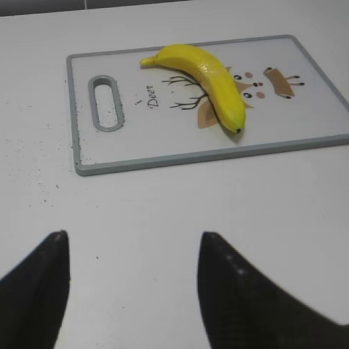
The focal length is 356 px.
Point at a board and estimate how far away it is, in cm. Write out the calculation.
Location: (300, 123)
Edges: (70, 116), (337, 90)
Apparent size = √((337 − 70)² + (116 − 90)²) = 268 px
True size ≈ 35.4 cm
Depth = focal length × true size / apparent size = 356 × 35.4 / 268 = 47.0 cm
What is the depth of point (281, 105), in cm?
46.2
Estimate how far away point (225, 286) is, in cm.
9.2
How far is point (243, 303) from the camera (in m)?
0.081
